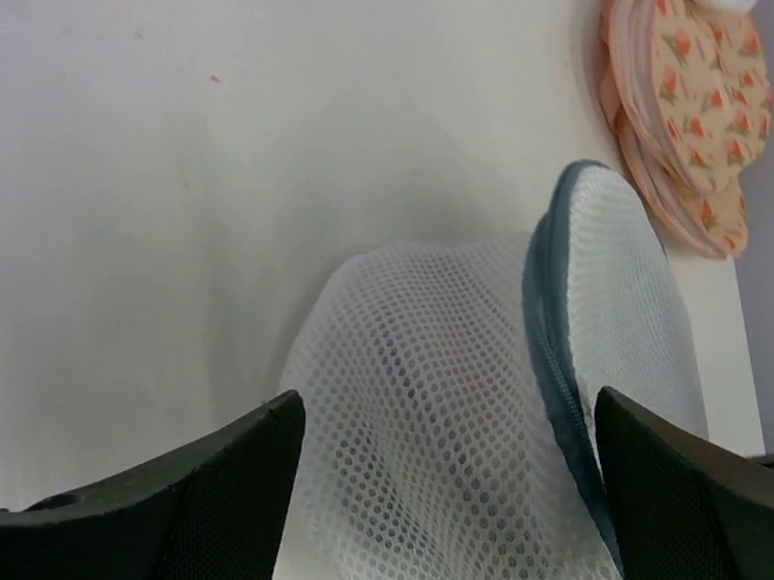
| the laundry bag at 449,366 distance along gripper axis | 2.5 cm |
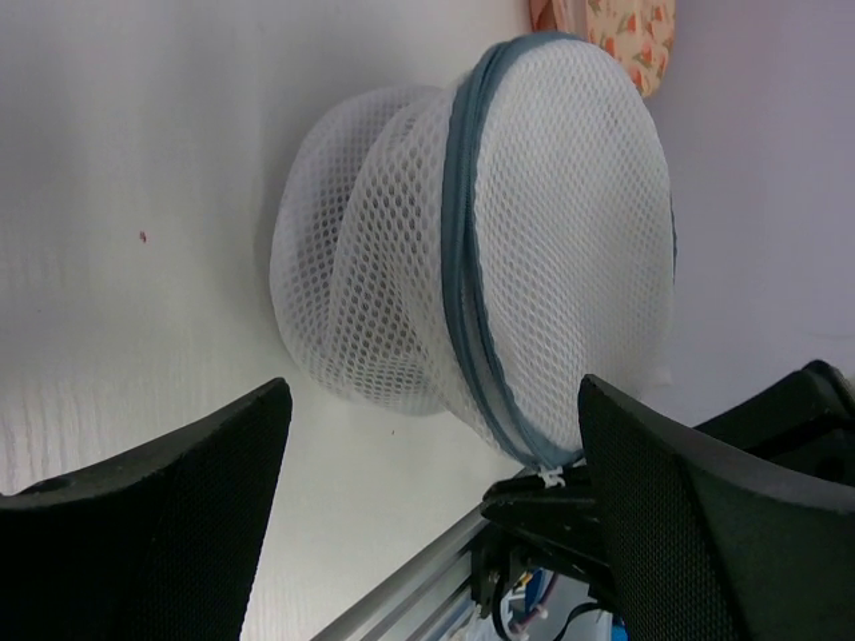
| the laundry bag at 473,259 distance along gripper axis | 3.0 cm |
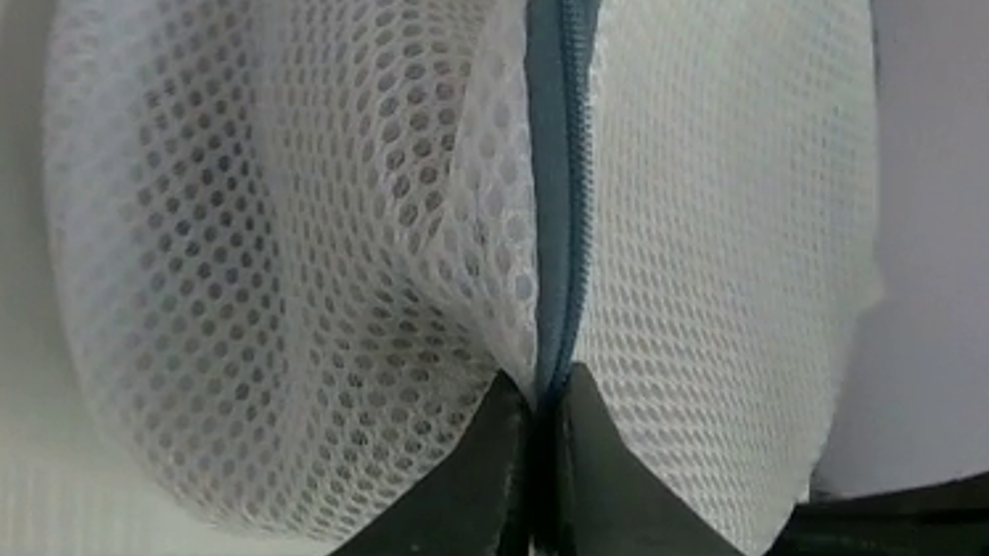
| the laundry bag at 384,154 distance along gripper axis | 3.1 cm |
